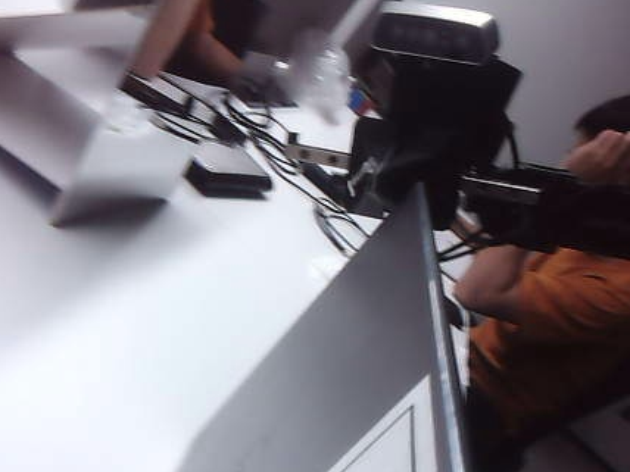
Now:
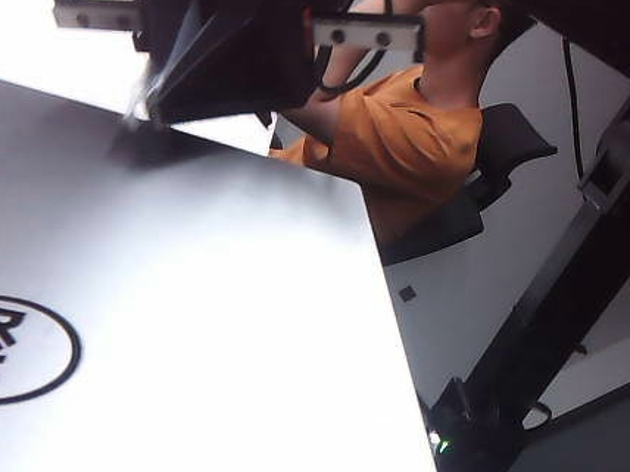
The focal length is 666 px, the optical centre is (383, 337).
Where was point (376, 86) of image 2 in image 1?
[546, 262]
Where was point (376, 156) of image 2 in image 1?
[560, 323]
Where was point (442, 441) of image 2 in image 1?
out of view
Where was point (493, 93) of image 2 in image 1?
out of view
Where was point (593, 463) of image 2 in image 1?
out of view
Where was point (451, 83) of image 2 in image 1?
hidden
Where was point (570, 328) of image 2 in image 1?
out of view
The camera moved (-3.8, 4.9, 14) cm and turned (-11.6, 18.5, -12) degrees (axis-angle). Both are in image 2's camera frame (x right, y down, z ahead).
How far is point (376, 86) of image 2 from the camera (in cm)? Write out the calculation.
In image 1: (546, 262)
Lens distortion: small
Corrected for the turn = (546, 262) rotated by (11.6, -18.5, 12) degrees = (357, 139)
Shift in y = 139 - 86 = 53 px
Pixels from centre = 139 - 337 = -198 px
Depth = (focal length * move down - pixels from centre * move ahead) / shift = (666 * 4.9 - (-198) * 14) / 53 = (3263.4 - (-2772)) / 53 = 6035.4 / 53 = 113.9 cm
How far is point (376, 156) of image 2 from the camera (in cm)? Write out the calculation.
In image 1: (560, 323)
Lens distortion: small
Corrected for the turn = (560, 323) rotated by (11.6, -18.5, 12) degrees = (356, 203)
Shift in y = 203 - 156 = 47 px
Pixels from centre = 203 - 337 = -134 px
Depth = (focal length * move down - pixels from centre * move ahead) / shift = (666 * 4.9 - (-134) * 14) / 47 = (3263.4 - (-1876)) / 47 = 5139.4 / 47 = 109.3 cm
